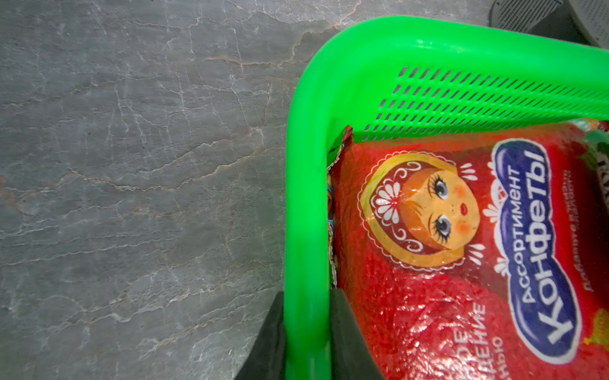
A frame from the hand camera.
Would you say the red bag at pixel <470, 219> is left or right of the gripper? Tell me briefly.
Right, as far as I can tell.
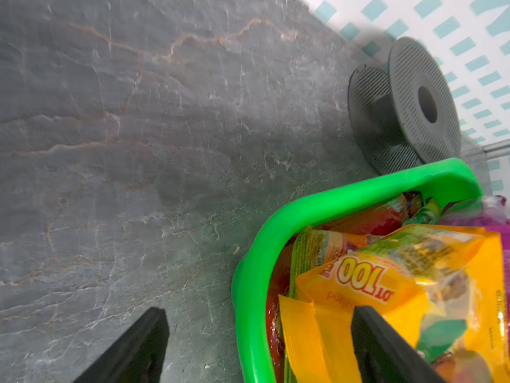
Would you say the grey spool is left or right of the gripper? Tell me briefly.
Right, as far as I can tell.
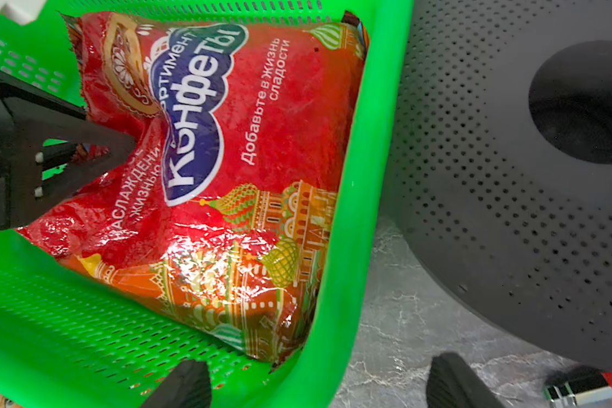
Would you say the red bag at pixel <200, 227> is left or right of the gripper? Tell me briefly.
Left, as far as I can tell.
